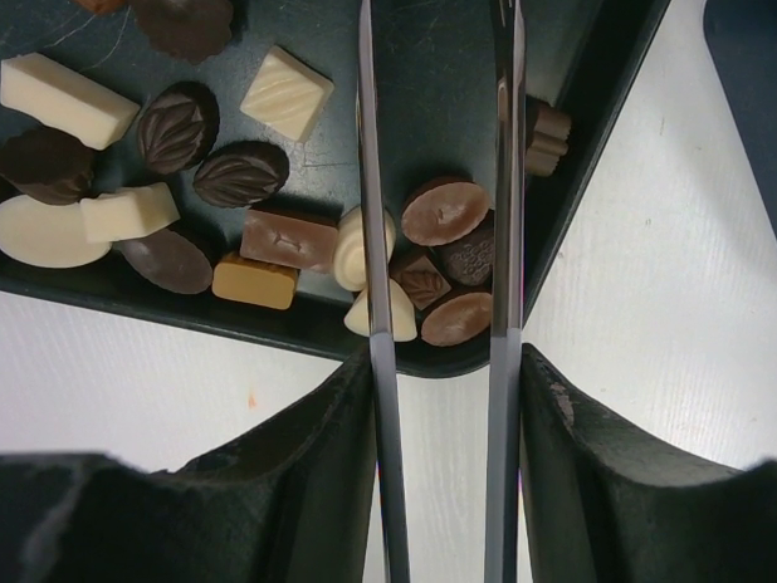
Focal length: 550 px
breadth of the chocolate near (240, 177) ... 0.033m
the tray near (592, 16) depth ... 0.207m
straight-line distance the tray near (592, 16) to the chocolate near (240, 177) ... 0.148m
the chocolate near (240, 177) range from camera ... 0.204m
